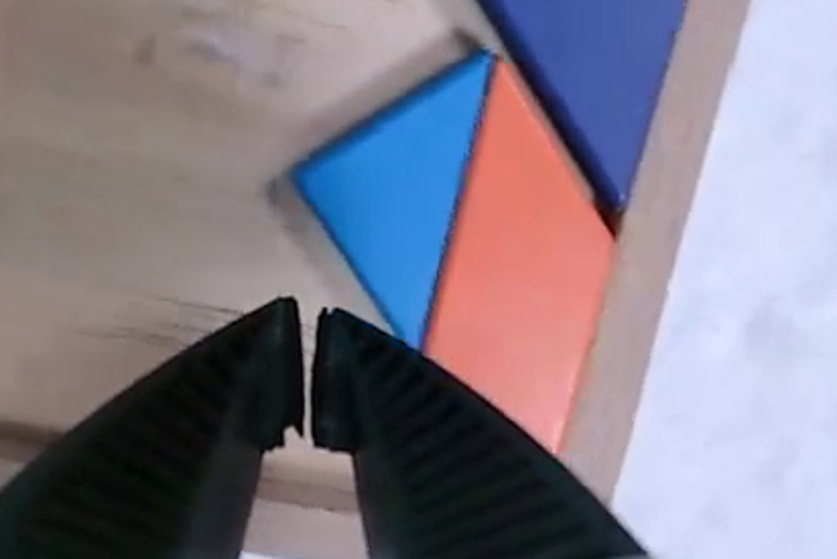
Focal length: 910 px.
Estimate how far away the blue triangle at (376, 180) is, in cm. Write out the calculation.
True size ≈ 2.3 cm
Edges: (305, 162), (455, 201)
Size in pixels = √((455 − 305)² + (201 − 162)²) = 155 px
Distance = focal length × true size / size in pixels = 910 × 2.3 / 155 = 13.5 cm
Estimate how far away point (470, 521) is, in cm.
8.8
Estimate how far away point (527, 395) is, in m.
0.140
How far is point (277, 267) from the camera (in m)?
0.142
